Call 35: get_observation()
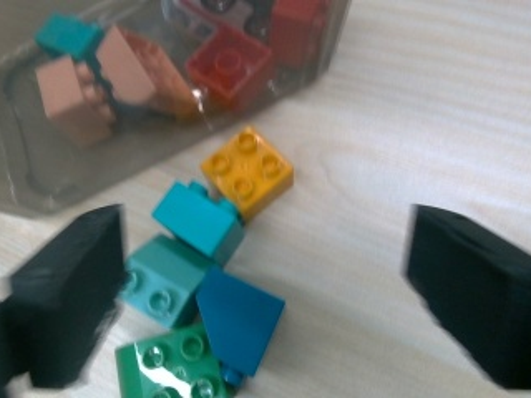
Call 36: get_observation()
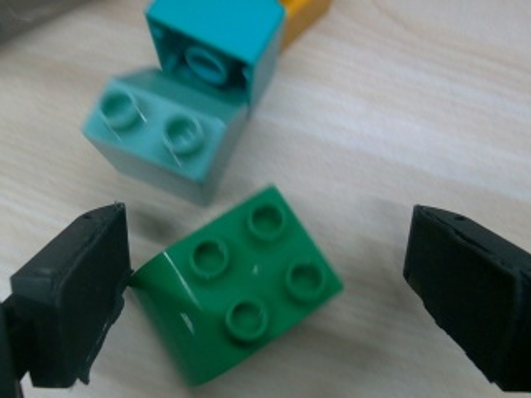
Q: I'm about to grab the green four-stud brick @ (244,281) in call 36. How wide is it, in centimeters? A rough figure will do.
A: 3 cm.
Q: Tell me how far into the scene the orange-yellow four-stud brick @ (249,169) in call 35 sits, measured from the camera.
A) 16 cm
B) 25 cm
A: A) 16 cm
